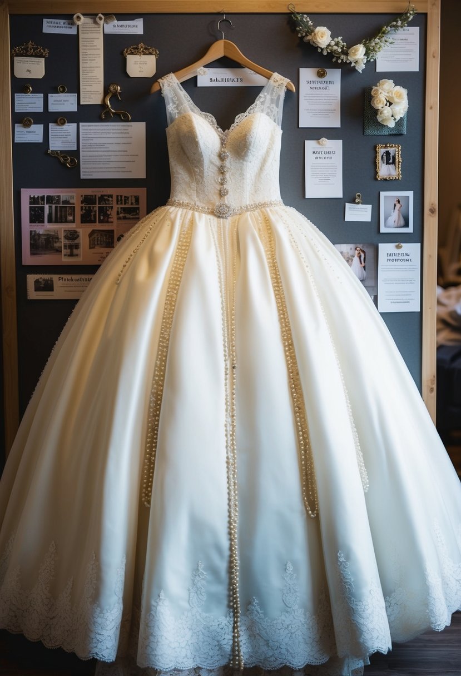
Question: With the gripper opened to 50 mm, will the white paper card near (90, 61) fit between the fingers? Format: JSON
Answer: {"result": false}

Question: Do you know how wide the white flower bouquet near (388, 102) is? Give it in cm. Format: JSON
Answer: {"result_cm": 11.3}

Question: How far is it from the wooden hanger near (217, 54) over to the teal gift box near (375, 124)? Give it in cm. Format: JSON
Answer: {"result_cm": 54.1}

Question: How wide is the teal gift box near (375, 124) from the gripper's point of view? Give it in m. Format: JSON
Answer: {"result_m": 0.141}

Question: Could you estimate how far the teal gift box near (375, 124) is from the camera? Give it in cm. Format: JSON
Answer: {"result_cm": 203.8}

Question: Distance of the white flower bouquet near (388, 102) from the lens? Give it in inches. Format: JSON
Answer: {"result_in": 79.1}

